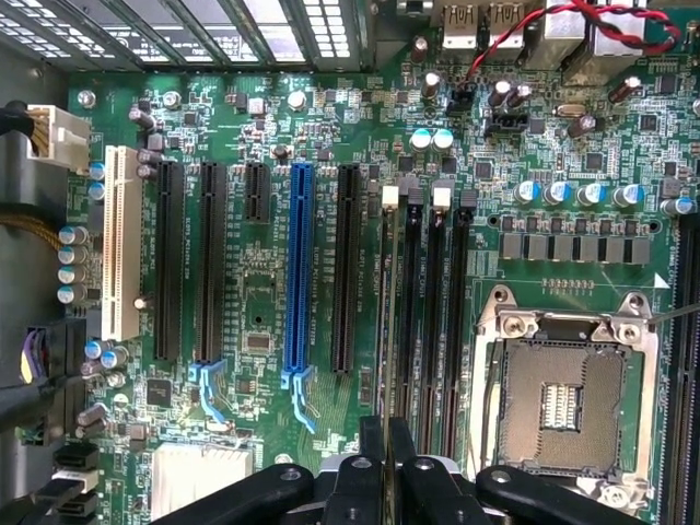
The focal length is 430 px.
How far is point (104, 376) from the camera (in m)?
0.205
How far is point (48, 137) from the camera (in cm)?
17.7
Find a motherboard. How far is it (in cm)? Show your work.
Location: (302, 254)
Opposite edges: (61, 279), (688, 276)
Apparent size = √((688 - 61)² + (279 - 276)²) = 627 px
Physical size ≈ 27.4 cm
Distance = focal length × physical size / apparent size = 430 × 27.4 / 627 = 18.8 cm
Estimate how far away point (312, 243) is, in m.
0.193
